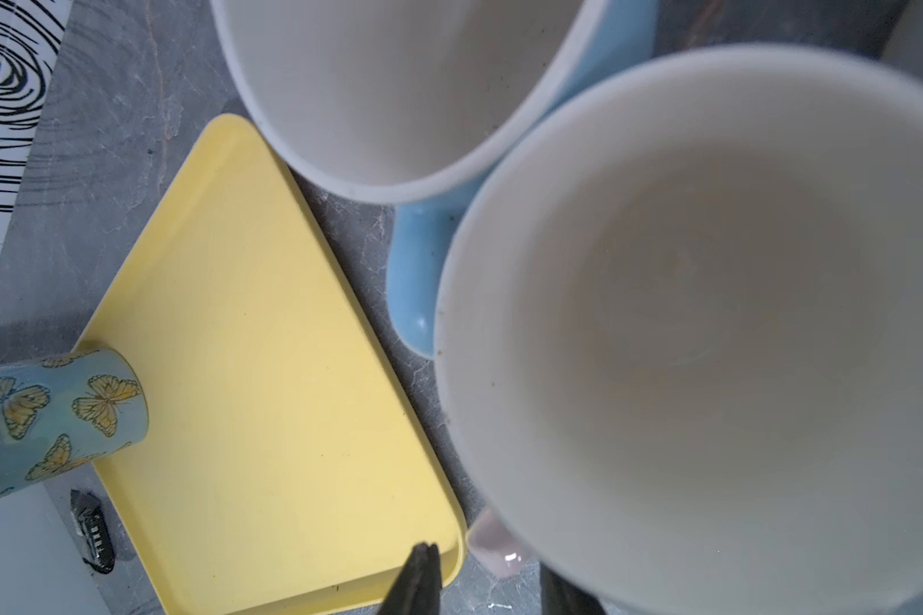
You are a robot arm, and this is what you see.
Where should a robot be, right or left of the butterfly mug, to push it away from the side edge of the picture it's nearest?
left
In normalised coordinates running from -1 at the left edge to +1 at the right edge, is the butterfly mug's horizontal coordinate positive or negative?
negative
